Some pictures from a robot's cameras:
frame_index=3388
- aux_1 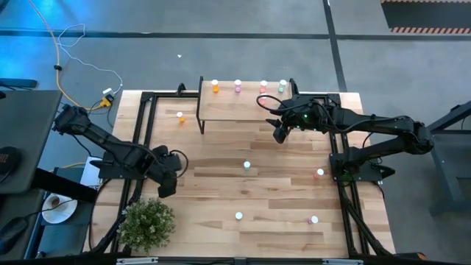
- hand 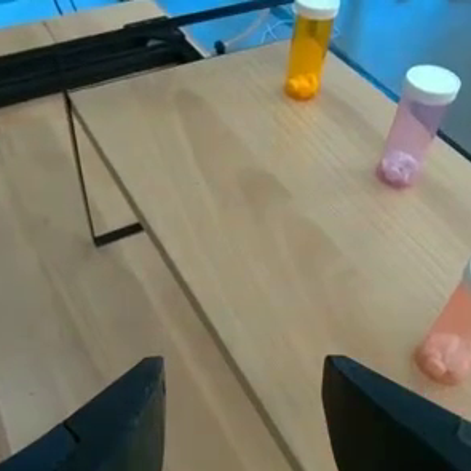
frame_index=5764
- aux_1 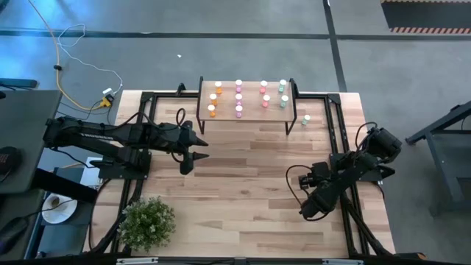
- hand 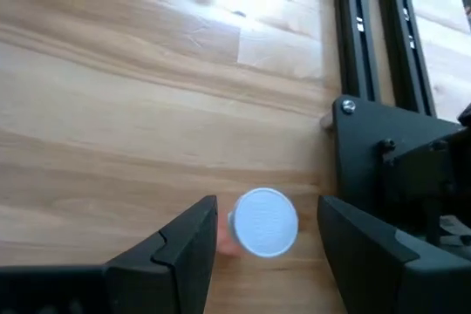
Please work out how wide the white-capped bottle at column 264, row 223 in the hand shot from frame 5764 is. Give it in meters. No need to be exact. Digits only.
0.03
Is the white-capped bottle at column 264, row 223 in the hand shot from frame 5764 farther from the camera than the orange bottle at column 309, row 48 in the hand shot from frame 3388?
no
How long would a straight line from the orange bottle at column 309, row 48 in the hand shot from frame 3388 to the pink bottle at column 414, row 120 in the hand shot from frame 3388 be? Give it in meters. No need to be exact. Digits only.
0.09
